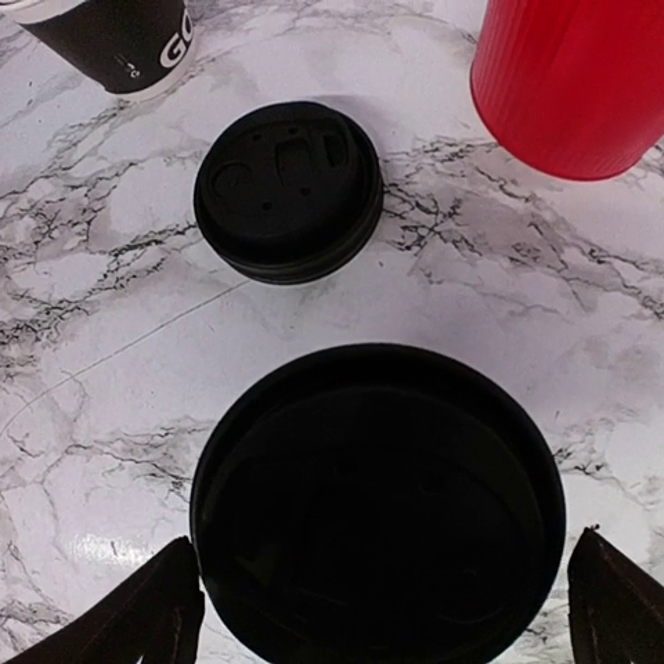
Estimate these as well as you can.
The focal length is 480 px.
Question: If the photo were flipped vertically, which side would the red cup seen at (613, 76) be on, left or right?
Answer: right

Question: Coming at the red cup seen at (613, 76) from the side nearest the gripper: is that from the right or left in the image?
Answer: left

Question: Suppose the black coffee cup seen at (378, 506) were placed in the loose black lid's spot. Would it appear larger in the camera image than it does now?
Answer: no

